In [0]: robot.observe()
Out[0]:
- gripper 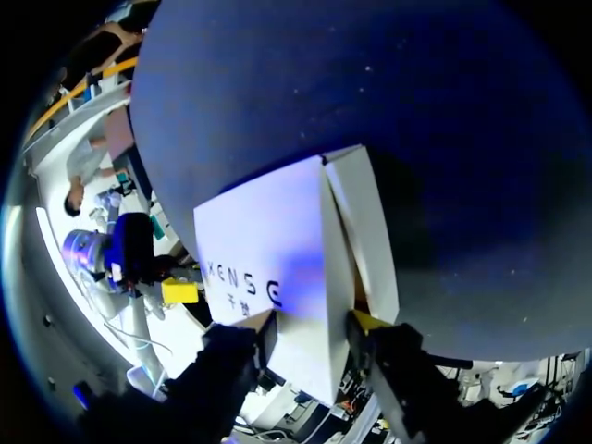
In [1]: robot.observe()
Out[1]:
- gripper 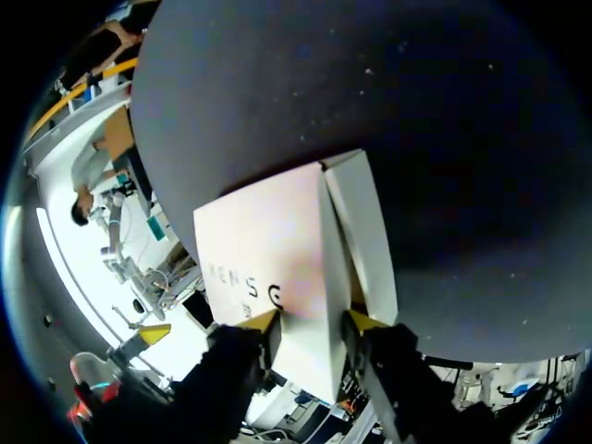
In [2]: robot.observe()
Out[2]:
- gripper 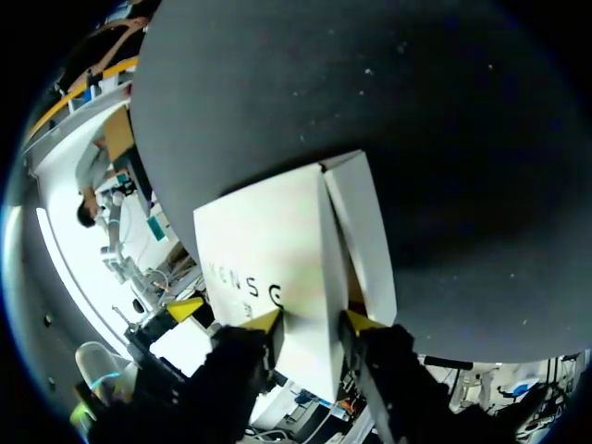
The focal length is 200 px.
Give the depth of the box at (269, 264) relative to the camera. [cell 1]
0.110 m.
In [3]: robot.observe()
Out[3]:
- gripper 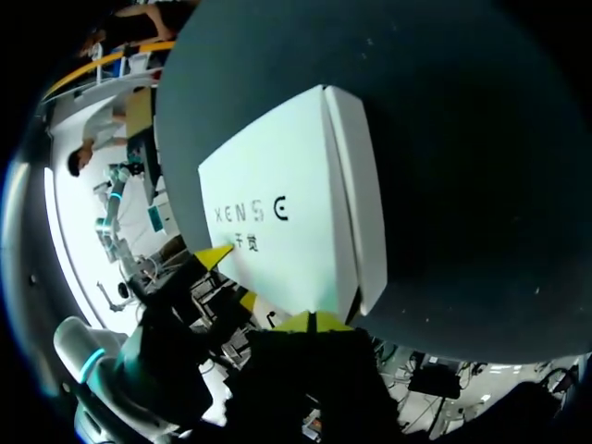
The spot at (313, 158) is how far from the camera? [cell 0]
0.079 m.
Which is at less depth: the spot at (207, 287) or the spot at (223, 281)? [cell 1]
The spot at (223, 281).
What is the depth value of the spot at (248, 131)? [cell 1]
0.134 m.
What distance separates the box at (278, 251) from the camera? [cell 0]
0.102 m.
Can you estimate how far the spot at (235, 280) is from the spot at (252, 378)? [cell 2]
0.100 m.
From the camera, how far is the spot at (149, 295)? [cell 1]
1.162 m.
